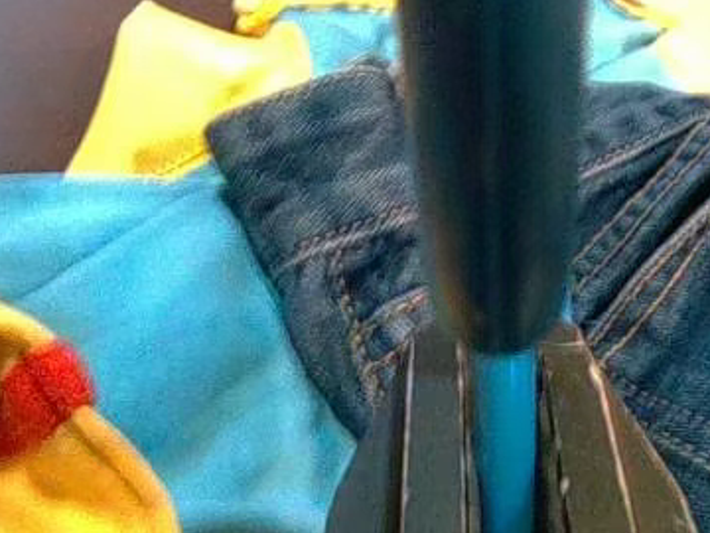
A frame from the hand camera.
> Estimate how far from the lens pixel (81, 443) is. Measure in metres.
0.151
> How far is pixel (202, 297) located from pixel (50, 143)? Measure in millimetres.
78
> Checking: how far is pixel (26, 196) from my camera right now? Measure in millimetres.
203
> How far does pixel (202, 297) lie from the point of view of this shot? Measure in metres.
0.196
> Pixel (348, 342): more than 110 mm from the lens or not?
Yes.
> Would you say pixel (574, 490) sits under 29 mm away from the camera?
No.
